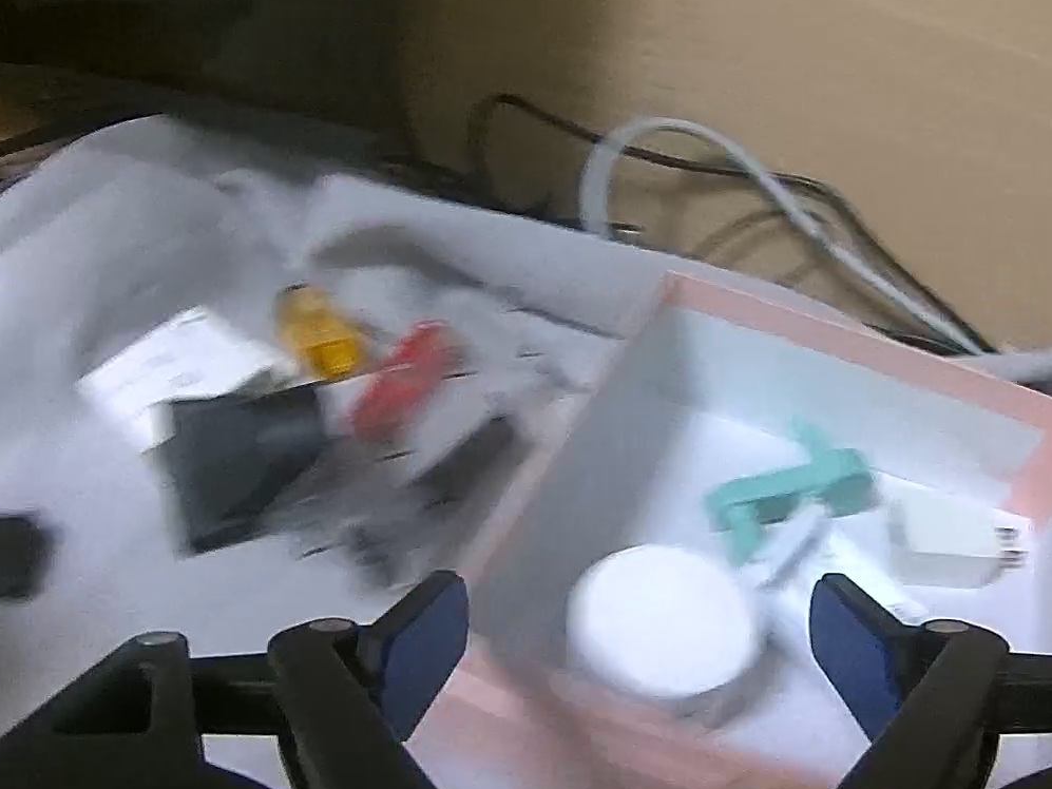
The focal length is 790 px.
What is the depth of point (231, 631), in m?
0.235
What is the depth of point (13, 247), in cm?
31.0
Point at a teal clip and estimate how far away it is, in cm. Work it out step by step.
Location: (833, 477)
Opposite edges: (709, 518), (858, 452)
Size in the image = √((858 - 709)² + (518 - 452)²) = 163 px
True size ≈ 6.4 cm
Distance = focal length × true size / size in the image = 790 × 6.4 / 163 = 31.0 cm
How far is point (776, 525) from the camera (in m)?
0.290
